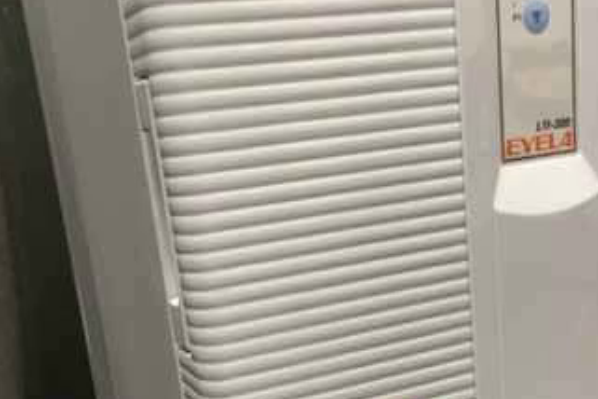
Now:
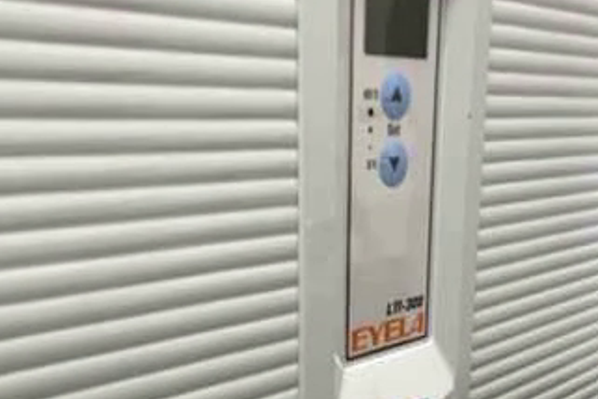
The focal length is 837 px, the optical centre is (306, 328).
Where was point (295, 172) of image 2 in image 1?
[453, 23]
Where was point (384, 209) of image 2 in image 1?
[530, 49]
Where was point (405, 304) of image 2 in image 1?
[553, 124]
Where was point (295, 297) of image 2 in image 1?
[457, 112]
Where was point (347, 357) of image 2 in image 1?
[503, 159]
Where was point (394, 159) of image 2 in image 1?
[536, 12]
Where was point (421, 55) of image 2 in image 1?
out of view
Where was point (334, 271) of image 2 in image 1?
[488, 94]
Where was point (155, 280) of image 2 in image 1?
[356, 94]
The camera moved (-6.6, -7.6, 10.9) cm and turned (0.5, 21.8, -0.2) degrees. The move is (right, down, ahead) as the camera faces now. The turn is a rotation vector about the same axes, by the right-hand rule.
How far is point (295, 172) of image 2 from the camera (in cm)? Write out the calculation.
Match in image 1: (453, 23)
Lens distortion: small
With the camera's turn undone = (453, 23) rotated by (-0.5, -21.8, 0.2) degrees = (132, 29)
Disparity in x = 132 - 295 = -163 px
Pixels from centre = 132 - 306 = -174 px
Depth = (focal length * move right - pixels from centre * move ahead) / disparity = (837 * (-6.6) - (-174) * 10.9) / (-163) = (-5524.2 - (-1896.6)) / (-163) = -3627.6 / (-163) = 22.3 cm
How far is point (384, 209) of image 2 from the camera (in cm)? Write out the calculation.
Match in image 1: (530, 49)
Lens distortion: small
With the camera's turn undone = (530, 49) rotated by (-0.5, -21.8, 0.2) degrees = (207, 65)
Disparity in x = 207 - 384 = -177 px
Pixels from centre = 207 - 306 = -99 px
Depth = (focal length * move right - pixels from centre * move ahead) / disparity = (837 * (-6.6) - (-99) * 10.9) / (-177) = (-5524.2 - (-1079.1)) / (-177) = -4445.1 / (-177) = 25.1 cm
